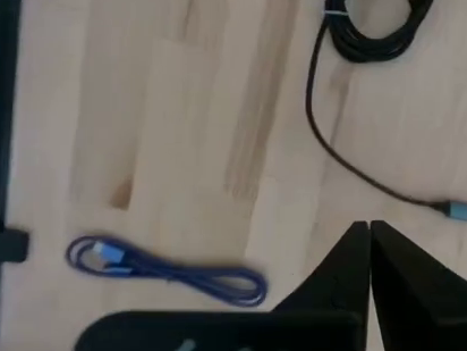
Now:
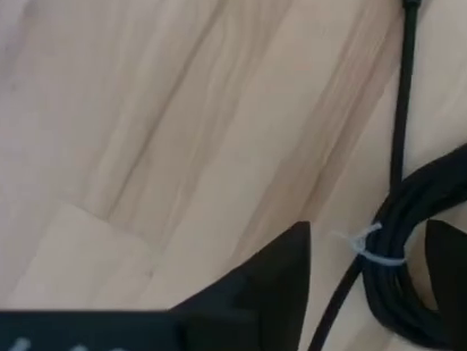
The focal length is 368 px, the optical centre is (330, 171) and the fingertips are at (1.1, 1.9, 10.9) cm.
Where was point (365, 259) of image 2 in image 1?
[327, 15]
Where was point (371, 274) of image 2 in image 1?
[332, 26]
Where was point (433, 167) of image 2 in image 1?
out of view
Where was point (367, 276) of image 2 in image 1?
[331, 28]
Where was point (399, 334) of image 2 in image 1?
[359, 62]
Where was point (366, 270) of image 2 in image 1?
[330, 24]
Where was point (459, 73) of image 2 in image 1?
out of view
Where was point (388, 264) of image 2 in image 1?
[338, 13]
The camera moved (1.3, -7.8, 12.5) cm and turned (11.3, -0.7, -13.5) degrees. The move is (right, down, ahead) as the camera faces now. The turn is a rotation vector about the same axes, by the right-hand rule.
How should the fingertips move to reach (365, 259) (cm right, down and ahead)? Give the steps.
In image 1: (327, 15)
Lens distortion: small
With the camera's turn undone = (327, 15) rotated by (-11.3, 0.7, 13.5) degrees = (358, 98)
Shift in y = 98 - 259 = -161 px
Pixels from centre = 98 - 171 = -73 px
Depth = (focal length * move down - pixels from centre * move ahead) / shift = (368 * (-7.8) - (-73) * 12.5) / (-161) = (-2870.4 - (-912.5)) / (-161) = -1957.9 / (-161) = 12.2 cm
Right of the camera = (x - centre x) * depth / focal length = (365 - 330) * 12.2 / 368 = 1.2 cm
Down from the camera = (y - centre y) * depth / focal length = (259 - 171) * 12.2 / 368 = 2.9 cm
Offset = (right, down, depth) - fingertips = (1.2, 2.9, 12.2) - (1.1, 1.9, 10.9) = (0.1, 1.0, 1.3) cm
If I closed now, would that point be between the fingertips? maybe
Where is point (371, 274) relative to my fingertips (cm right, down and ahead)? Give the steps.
In image 1: (332, 26)
Lens distortion: small
With the camera's turn undone = (332, 26) rotated by (-11.3, 0.7, 13.5) degrees = (360, 109)
Shift in y = 109 - 274 = -165 px
Pixels from centre = 109 - 171 = -62 px
Depth = (focal length * move down - pixels from centre * move ahead) / shift = (368 * (-7.8) - (-62) * 12.5) / (-165) = (-2870.4 - (-775)) / (-165) = -2095.4 / (-165) = 12.7 cm
Right of the camera = (x - centre x) * depth / focal length = (371 - 330) * 12.7 / 368 = 1.4 cm
Down from the camera = (y - centre y) * depth / focal length = (274 - 171) * 12.7 / 368 = 3.6 cm
Offset = (right, down, depth) - fingertips = (1.4, 3.6, 12.7) - (1.1, 1.9, 10.9) = (0.3, 1.7, 1.8) cm
If I closed now, would that point be between the fingertips? no
